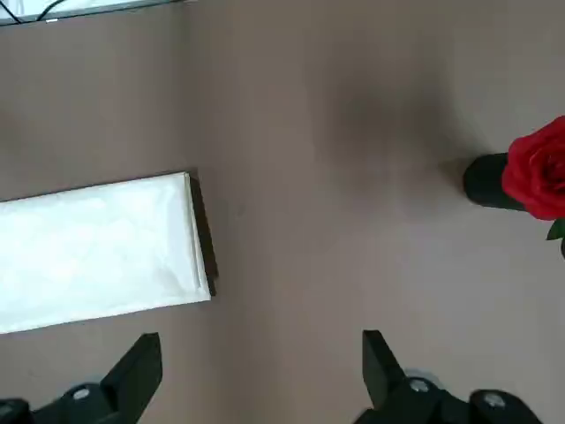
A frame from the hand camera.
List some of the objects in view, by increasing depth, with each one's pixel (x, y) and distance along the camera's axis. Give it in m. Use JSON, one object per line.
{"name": "red rose", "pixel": [533, 175], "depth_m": 0.311}
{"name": "black vase", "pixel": [482, 179], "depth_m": 0.552}
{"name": "folded white cloth", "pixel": [110, 249], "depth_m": 0.635}

